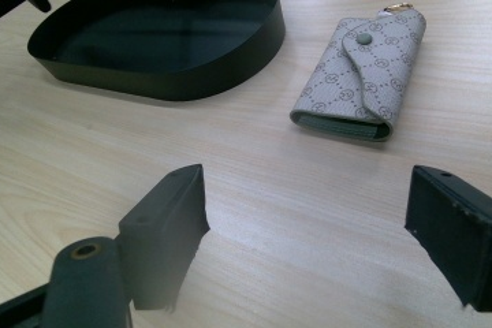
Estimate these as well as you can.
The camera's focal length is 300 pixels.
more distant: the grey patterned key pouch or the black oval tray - The black oval tray
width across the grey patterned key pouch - 0.059 m
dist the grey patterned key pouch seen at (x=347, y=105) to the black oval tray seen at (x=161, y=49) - 0.216 m
